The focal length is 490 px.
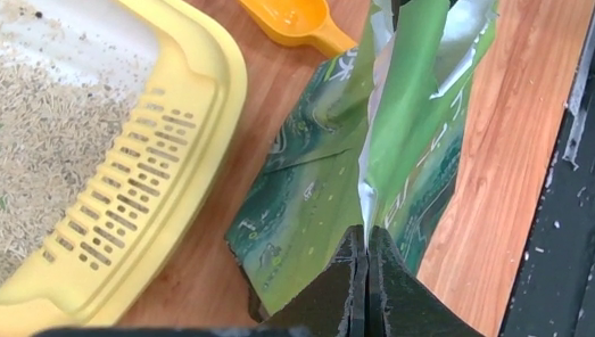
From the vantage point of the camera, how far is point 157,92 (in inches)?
14.73

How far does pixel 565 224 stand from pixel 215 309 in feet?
1.059

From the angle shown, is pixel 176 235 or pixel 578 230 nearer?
pixel 176 235

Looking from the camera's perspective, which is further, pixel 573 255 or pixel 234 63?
pixel 573 255

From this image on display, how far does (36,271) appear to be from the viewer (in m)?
0.338

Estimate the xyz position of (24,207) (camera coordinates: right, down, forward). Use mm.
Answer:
(-219, 32, 434)

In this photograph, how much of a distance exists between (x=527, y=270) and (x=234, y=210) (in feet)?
0.874

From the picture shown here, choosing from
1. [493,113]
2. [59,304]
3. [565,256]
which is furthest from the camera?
[493,113]

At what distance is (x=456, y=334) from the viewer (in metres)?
0.073

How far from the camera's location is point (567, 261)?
418 millimetres

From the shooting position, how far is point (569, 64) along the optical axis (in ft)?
1.565

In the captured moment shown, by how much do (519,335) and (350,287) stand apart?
0.377 metres

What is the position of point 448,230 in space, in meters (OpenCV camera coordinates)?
(0.137, 0.056, 0.430)

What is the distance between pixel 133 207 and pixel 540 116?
0.375 metres

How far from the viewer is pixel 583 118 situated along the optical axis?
1.504ft

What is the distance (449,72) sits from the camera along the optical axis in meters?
0.201

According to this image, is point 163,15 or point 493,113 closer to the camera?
point 163,15

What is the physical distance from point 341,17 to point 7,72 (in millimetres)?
302

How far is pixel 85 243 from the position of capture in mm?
342

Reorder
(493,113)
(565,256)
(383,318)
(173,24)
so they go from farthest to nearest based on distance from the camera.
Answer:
(493,113) > (565,256) > (173,24) > (383,318)

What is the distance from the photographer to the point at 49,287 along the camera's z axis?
330mm

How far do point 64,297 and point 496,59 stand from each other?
1.385ft

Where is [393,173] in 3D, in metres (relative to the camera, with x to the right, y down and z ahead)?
(0.028, 0.002, 0.141)
